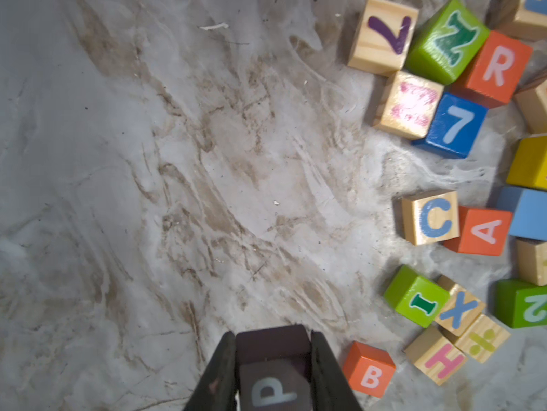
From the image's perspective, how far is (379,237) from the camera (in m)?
0.167

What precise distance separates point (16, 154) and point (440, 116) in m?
0.279

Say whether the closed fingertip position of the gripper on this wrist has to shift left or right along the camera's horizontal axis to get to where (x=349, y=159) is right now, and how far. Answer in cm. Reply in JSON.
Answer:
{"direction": "right", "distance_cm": 5.1}

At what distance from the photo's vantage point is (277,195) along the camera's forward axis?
0.163 metres

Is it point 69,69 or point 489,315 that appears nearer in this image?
point 69,69

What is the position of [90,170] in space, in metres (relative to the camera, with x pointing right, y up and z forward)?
(-0.127, 0.022, 0.163)

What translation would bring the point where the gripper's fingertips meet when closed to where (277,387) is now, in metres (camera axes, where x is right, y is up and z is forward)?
(0.000, -0.008, -0.012)

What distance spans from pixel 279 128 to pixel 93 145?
0.127 metres

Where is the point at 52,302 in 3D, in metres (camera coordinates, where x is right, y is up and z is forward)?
(-0.172, -0.071, 0.180)

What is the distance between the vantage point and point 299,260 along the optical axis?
0.560ft

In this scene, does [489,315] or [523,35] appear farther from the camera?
[489,315]

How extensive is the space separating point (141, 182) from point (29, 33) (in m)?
0.105

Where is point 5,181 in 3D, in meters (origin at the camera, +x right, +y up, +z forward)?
(-0.188, 0.016, 0.166)

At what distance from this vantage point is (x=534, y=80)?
14.7cm

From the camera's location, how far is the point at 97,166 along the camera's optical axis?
0.163 m

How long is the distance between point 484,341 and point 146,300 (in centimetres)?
25.6

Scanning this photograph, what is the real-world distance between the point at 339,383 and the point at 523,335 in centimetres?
21.9

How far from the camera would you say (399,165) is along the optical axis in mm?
159

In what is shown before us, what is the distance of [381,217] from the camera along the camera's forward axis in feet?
0.539

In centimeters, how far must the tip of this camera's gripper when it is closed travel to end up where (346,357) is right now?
12.3

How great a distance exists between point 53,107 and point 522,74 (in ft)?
0.965

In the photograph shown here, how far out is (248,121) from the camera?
6.14 inches

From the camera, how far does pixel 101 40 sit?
0.150 m

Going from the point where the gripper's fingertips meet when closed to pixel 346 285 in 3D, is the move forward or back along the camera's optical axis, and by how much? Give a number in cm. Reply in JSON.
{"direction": "forward", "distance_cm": 8.0}

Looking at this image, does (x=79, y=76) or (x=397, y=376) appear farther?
(x=397, y=376)
